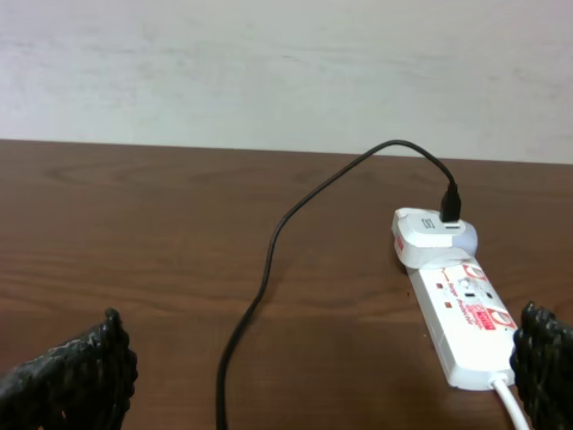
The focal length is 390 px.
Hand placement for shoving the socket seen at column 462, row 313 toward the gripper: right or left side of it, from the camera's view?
right

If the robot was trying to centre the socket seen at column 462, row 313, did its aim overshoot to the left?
yes

